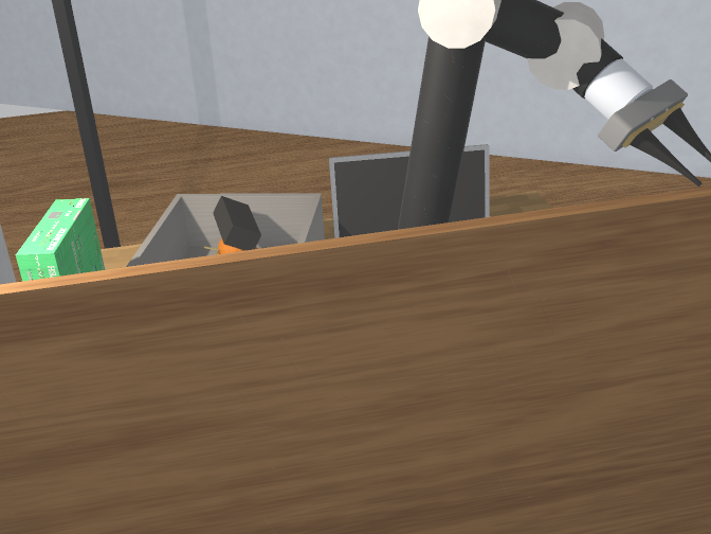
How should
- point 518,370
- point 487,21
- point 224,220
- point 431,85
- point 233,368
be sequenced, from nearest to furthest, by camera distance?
point 233,368, point 518,370, point 487,21, point 431,85, point 224,220

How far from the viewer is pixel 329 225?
1833 mm

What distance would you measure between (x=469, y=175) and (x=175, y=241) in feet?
1.963

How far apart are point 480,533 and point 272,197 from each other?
2.796ft

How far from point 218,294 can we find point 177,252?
895 mm

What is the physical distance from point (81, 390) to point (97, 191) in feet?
6.159

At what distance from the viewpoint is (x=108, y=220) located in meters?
2.658

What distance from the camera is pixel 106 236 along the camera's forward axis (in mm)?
2682

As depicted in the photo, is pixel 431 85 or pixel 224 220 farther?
pixel 224 220

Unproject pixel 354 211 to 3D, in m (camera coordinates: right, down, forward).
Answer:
(-0.001, -0.110, 1.672)

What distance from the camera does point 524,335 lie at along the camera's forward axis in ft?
3.029

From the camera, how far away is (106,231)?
105.24 inches

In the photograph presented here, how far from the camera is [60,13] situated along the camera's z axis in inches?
92.21

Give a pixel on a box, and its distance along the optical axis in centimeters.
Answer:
[236, 224], 154.5 centimeters

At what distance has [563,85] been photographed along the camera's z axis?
116.5 centimetres

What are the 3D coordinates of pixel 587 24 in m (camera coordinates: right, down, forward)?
(0.307, -0.320, 1.124)

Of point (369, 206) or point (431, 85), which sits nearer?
point (431, 85)

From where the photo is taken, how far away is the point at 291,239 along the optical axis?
173.1 cm
